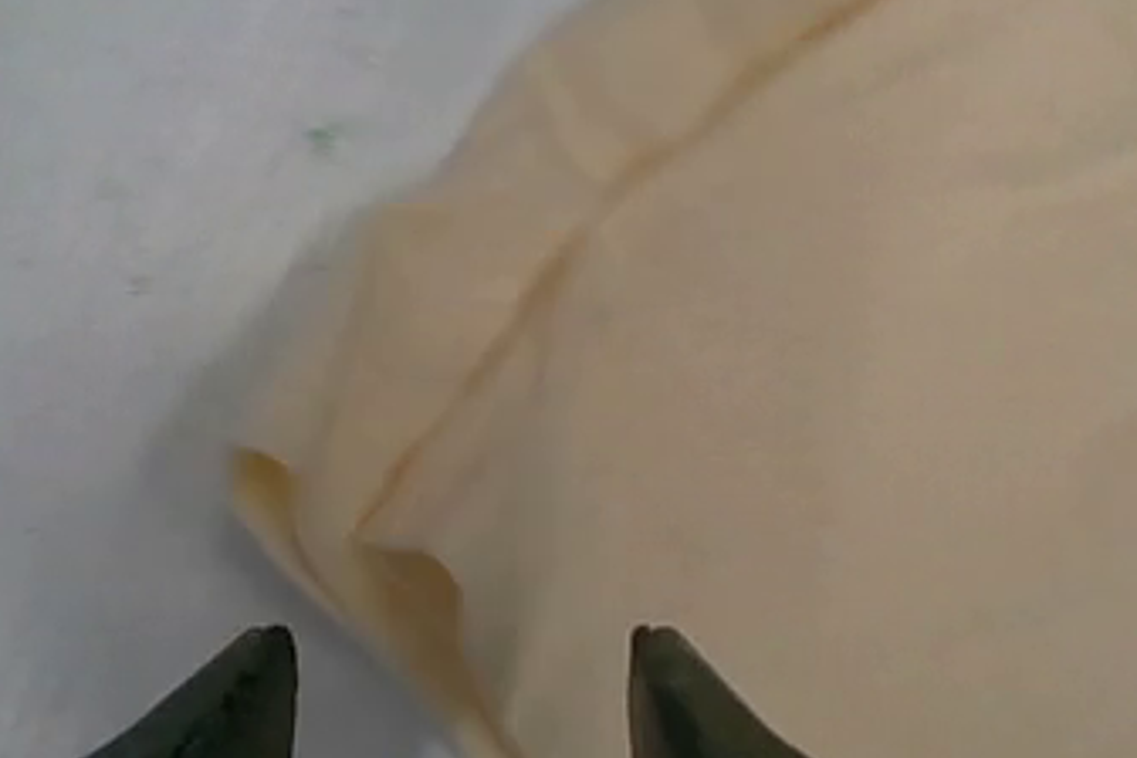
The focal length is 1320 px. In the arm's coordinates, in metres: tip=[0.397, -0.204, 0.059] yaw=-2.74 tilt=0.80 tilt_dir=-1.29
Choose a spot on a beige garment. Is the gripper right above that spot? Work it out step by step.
Beige garment: at (1027, 387)
Going straight down, the gripper lands at: (440, 586)
Offset right in the picture ≈ 0.091 m
Offset up in the picture ≈ 0.029 m
Picture right, in the arm's axes = (cos(yaw), sin(yaw)) = (cos(-2.74), sin(-2.74)) = (-0.920, -0.391)
Picture up, in the arm's axes = (-sin(yaw), cos(yaw)) = (0.391, -0.920)
Move = offset right * picture right + offset up * picture up = 0.091 * (-0.920, -0.391) + 0.029 * (0.391, -0.920) = (-0.072, -0.062) m
New position = tip + move = (0.397, -0.204) + (-0.072, -0.062) = (0.325, -0.266) m
Length of the move = sqrt((-0.072)^2 + (-0.062)^2) = 0.095 m
Lined up (within 0.02 m)? 0.095 >= 0.02, so no
